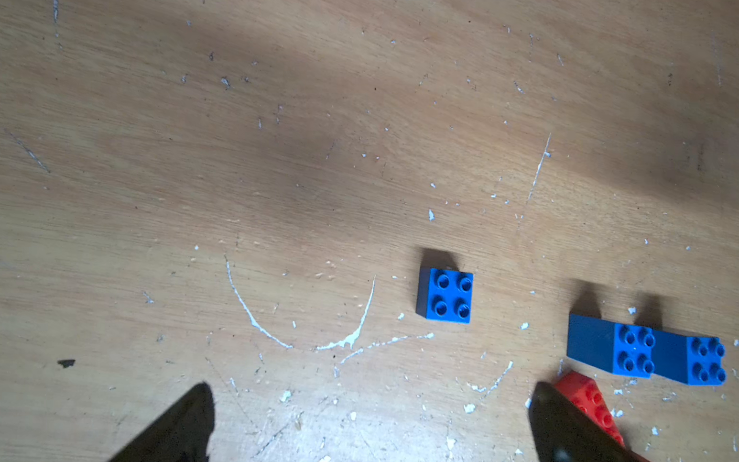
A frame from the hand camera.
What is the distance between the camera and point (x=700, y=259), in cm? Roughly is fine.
~30 cm
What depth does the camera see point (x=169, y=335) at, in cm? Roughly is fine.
~20 cm
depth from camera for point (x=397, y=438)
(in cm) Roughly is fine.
~23 cm
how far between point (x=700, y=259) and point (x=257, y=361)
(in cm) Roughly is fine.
~39 cm
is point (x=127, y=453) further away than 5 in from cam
No
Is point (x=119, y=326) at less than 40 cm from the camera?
Yes
